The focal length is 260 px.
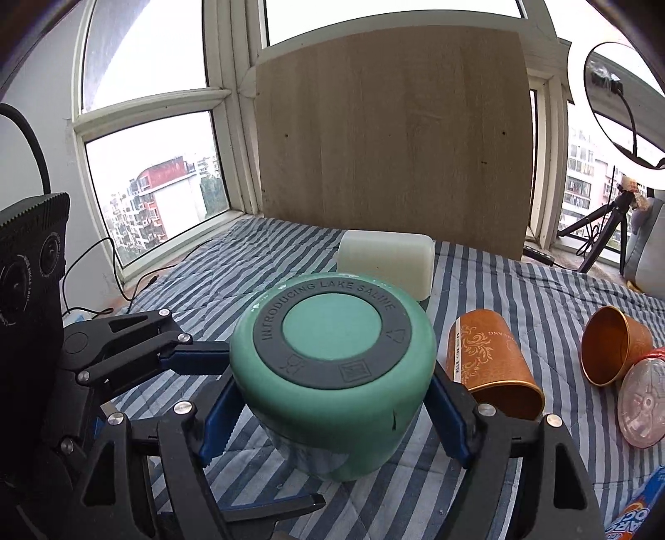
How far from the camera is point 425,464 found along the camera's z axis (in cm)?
13.4

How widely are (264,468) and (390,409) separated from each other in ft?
0.44

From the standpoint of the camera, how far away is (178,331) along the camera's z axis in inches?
4.74

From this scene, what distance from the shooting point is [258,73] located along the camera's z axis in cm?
42.1

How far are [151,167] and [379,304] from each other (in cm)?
63.3

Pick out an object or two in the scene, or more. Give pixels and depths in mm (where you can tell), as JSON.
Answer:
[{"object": "clear red-topped cup", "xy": [642, 405]}, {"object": "copper cup", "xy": [611, 351]}, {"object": "wooden board", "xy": [391, 146], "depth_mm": 380}, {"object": "orange paper cup", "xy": [493, 366], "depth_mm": 125}, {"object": "white cup", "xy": [387, 264], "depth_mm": 253}]

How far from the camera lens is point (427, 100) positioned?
31.2cm

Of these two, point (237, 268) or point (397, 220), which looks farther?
point (397, 220)

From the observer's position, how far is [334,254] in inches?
15.28

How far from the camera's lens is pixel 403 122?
1.147 ft

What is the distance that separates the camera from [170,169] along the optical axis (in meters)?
0.49

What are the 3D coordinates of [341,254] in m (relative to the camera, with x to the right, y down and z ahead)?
(0.007, -0.035, 0.267)

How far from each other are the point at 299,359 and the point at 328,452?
0.04 m

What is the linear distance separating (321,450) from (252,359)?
0.127ft

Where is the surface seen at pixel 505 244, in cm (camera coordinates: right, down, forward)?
(28.0, -7.1, 34.8)

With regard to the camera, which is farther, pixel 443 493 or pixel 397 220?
pixel 397 220

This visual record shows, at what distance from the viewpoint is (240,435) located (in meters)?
0.17

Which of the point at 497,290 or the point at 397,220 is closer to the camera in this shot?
the point at 497,290
